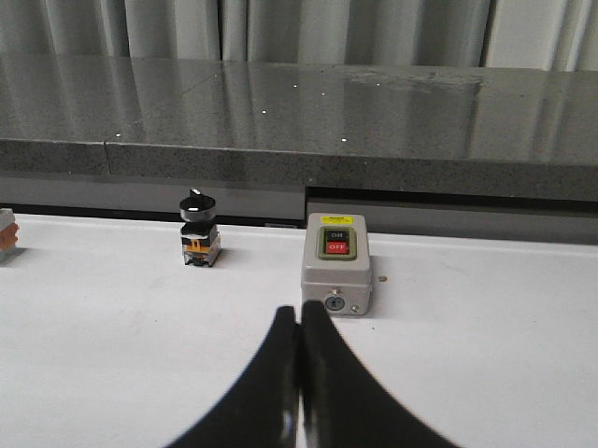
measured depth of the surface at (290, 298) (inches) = 16.6
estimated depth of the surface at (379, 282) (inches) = 17.5
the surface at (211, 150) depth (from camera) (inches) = 19.6
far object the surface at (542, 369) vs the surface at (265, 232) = surface at (265, 232)
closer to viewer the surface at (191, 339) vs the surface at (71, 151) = surface at (191, 339)
